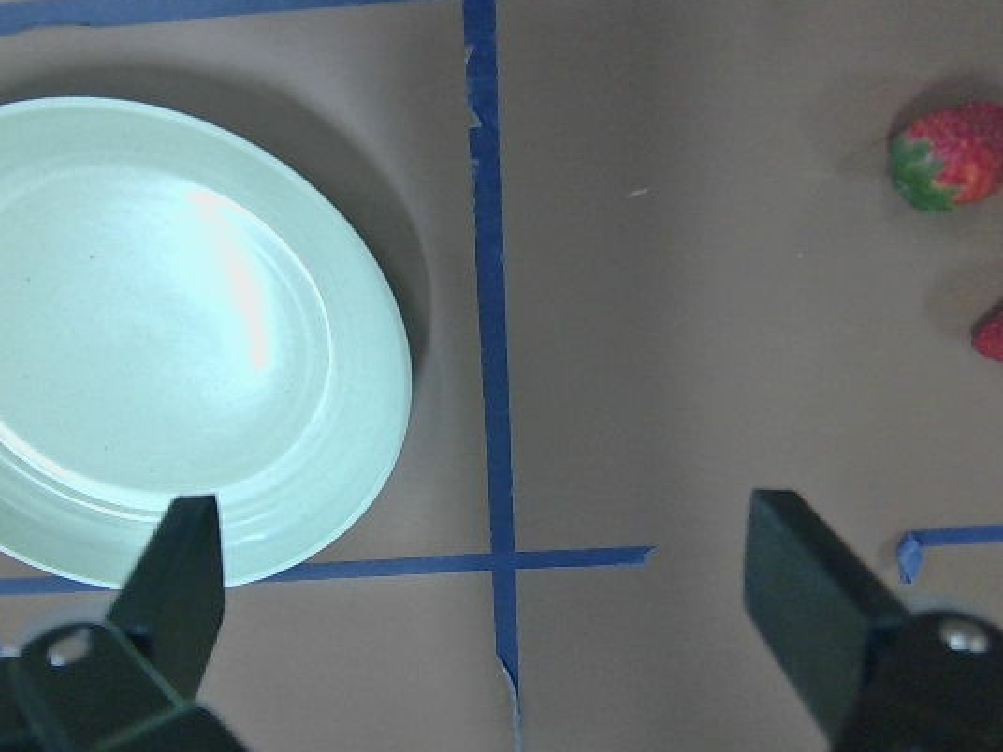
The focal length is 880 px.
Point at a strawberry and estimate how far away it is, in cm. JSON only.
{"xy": [945, 159], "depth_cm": 26.0}
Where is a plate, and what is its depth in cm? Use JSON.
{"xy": [115, 332], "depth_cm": 31.4}
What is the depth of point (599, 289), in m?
0.309
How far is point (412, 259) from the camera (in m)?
0.304
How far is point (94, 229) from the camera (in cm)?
29.5
